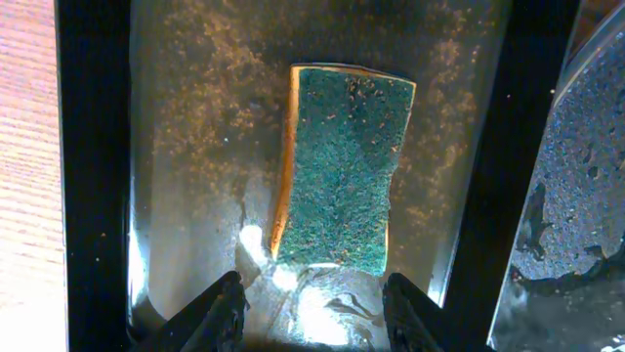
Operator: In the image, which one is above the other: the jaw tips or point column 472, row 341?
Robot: The jaw tips.
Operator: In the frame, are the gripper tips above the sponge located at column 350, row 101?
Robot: No.
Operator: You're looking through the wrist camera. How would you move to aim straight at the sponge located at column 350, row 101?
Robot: 0.6 in to the right, 1.7 in up.
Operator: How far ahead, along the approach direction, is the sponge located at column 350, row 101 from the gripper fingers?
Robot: 2.3 in.
